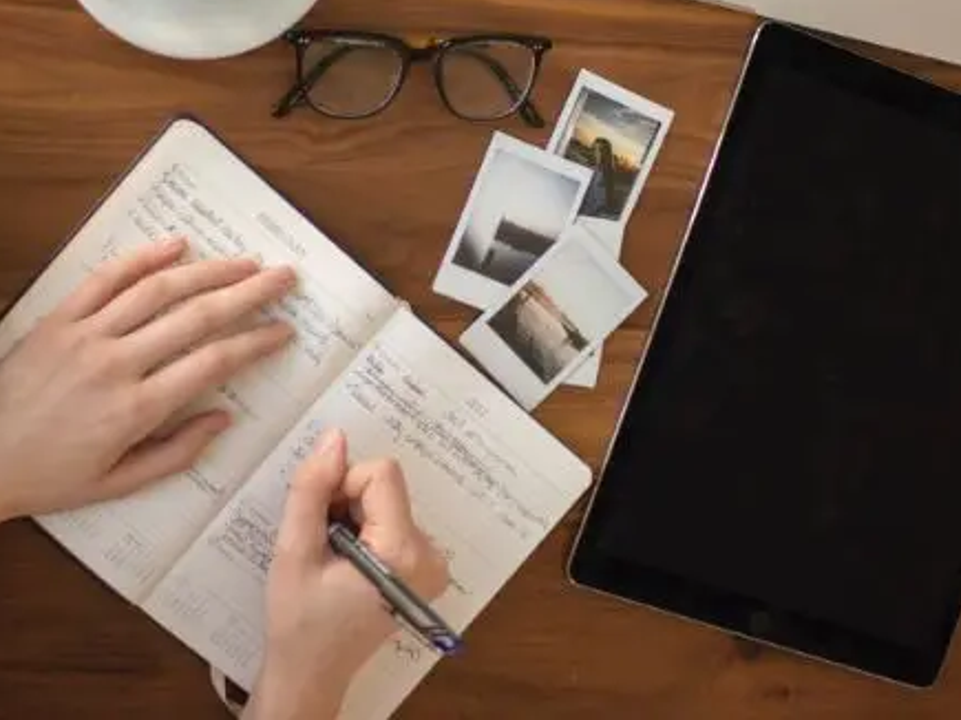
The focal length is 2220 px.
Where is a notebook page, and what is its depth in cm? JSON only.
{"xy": [255, 398], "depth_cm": 117.3}
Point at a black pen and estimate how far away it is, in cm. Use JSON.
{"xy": [396, 593], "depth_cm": 110.1}
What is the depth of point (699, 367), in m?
1.19
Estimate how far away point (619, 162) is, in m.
1.20
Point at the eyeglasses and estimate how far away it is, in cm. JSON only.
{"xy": [392, 60], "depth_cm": 117.4}
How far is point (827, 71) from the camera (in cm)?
118.9
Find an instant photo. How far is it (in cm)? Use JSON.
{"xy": [509, 219], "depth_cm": 118.8}
